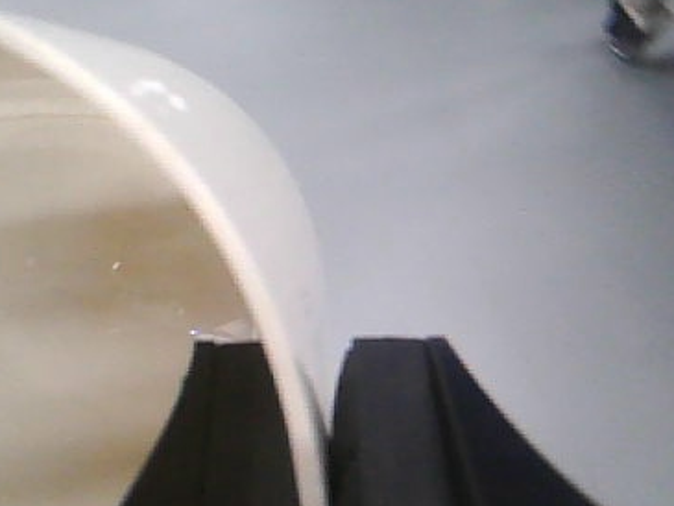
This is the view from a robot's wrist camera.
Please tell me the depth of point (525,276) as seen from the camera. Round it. 1.2 metres
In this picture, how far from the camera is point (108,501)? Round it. 0.2 metres
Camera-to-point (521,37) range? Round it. 1.5 metres
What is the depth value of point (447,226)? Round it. 1.3 metres
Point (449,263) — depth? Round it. 1.2 metres
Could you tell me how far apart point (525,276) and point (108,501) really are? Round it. 1.0 metres
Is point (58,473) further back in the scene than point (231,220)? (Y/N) Y
